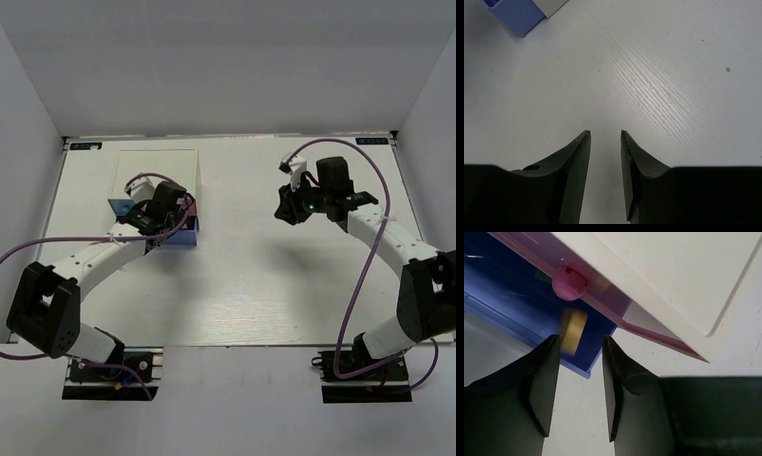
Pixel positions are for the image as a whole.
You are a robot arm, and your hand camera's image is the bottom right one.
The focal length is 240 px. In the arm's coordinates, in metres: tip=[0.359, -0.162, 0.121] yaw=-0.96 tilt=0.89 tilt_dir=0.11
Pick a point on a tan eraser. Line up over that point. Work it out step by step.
Tan eraser: at (574, 329)
Where the gripper would land: (576, 338)
Gap right in the image ~ -0.002 m
Gap up in the image ~ 0.006 m
Image right, in the arm's axes = (cos(yaw), sin(yaw)) = (cos(-0.96), sin(-0.96)) = (0.574, -0.819)
Image up, in the arm's axes = (-sin(yaw), cos(yaw)) = (0.819, 0.574)
Move = gap right * image right + gap up * image up = -0.002 * (0.574, -0.819) + 0.006 * (0.819, 0.574) = (0.004, 0.005) m
New position = tip + move = (0.359, -0.162) + (0.004, 0.005) = (0.363, -0.157) m
Distance to move = sqrt(0.004**2 + 0.005**2) = 0.006 m
Lined up before the move (within 0.02 m)? 0.006 < 0.02, so yes
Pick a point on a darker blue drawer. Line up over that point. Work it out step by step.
Darker blue drawer: at (479, 288)
Where the gripper would land: (576, 338)
Gap right in the image ~ -0.047 m
Gap up in the image ~ 0.032 m
Image right, in the arm's axes = (cos(yaw), sin(yaw)) = (cos(-0.96), sin(-0.96)) = (0.574, -0.819)
Image up, in the arm's axes = (-sin(yaw), cos(yaw)) = (0.819, 0.574)
Move = gap right * image right + gap up * image up = -0.047 * (0.574, -0.819) + 0.032 * (0.819, 0.574) = (-0.001, 0.057) m
New position = tip + move = (0.359, -0.162) + (-0.001, 0.057) = (0.358, -0.105) m
Distance to move = sqrt((-0.001)**2 + 0.057**2) = 0.057 m
Lined up before the move (within 0.02 m)? 0.057 >= 0.02, so no
